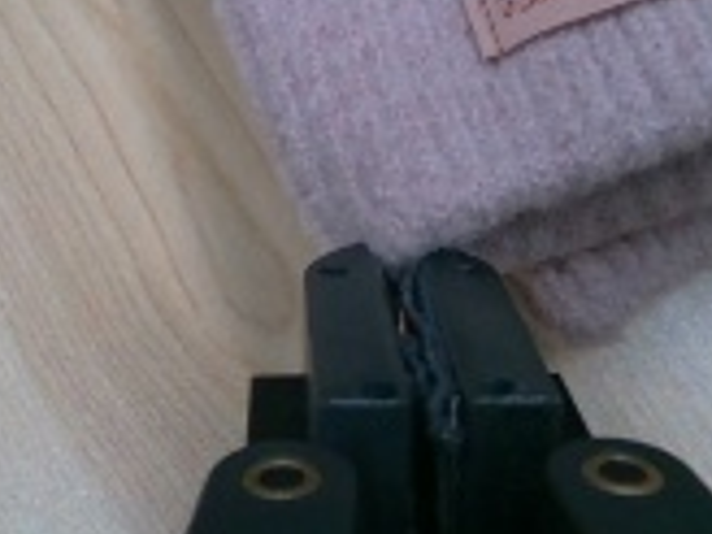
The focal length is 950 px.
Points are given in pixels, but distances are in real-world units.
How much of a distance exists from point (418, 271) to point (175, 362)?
51 mm

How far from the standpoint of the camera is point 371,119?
11.6cm

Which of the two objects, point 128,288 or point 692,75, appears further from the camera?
point 128,288

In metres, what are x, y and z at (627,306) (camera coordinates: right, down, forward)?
(0.037, 0.005, 0.133)

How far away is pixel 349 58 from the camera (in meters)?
0.12

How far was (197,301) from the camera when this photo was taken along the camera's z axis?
0.14 meters

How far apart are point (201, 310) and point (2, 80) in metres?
0.05

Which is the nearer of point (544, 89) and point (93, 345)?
point (544, 89)

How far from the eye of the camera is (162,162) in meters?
0.14

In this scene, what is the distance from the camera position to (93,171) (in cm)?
13.9

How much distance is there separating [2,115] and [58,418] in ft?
0.15

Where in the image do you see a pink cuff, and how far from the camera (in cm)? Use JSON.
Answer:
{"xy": [605, 80], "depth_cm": 10.6}

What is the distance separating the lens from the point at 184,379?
133mm

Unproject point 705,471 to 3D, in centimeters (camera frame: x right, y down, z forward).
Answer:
(4.9, 2.8, 13.4)

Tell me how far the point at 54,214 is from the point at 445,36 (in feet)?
0.21

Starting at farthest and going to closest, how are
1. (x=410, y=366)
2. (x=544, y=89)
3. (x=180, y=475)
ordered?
(x=180, y=475), (x=544, y=89), (x=410, y=366)

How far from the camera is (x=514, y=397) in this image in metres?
0.08

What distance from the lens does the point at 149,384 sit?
0.436 ft
